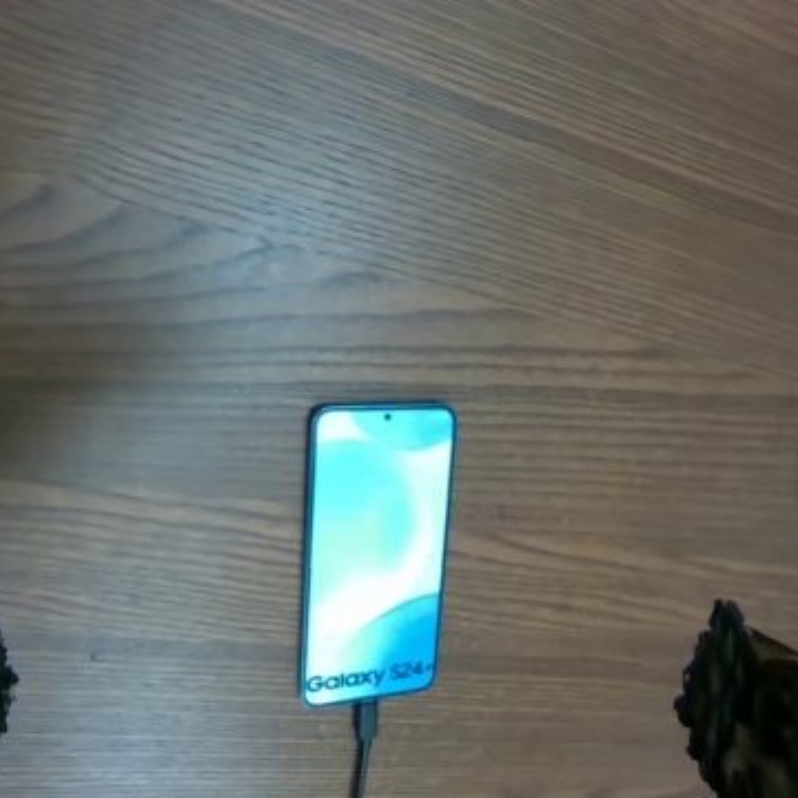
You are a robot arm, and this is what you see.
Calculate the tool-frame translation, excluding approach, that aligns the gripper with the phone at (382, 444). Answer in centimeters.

1.1cm to the right, 10.3cm down

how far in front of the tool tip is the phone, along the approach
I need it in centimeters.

23.8cm

